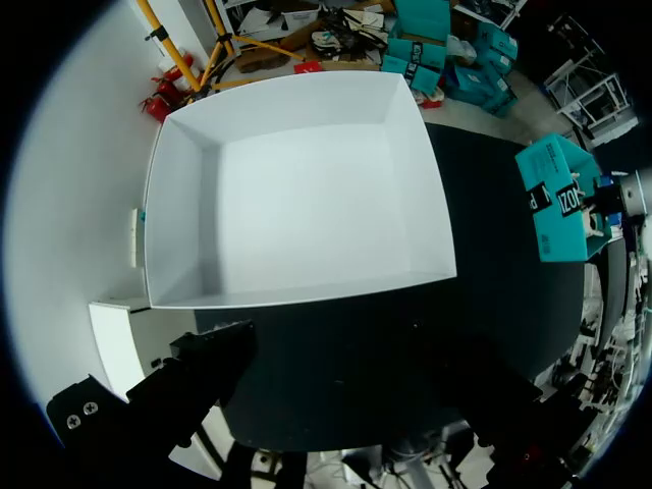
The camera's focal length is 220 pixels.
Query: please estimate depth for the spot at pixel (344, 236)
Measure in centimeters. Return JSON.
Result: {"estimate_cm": 34.7}
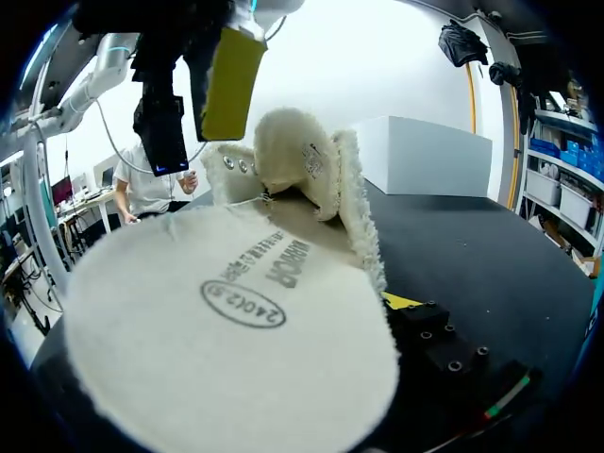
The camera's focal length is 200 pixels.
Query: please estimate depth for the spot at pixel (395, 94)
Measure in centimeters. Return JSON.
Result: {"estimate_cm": 104.6}
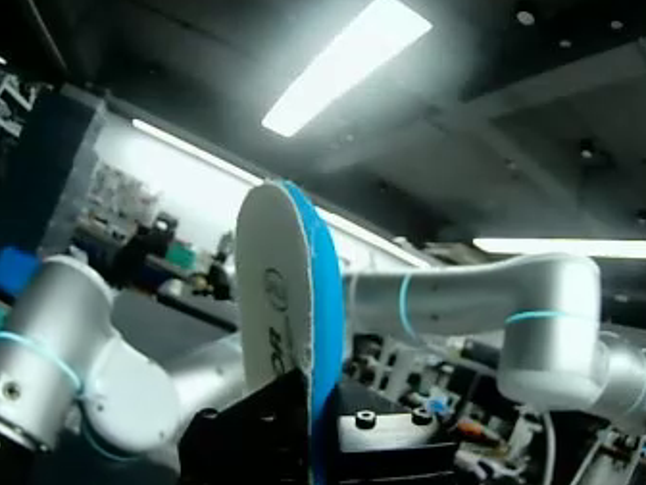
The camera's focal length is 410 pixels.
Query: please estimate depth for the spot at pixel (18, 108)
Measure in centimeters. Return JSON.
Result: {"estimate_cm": 284.1}
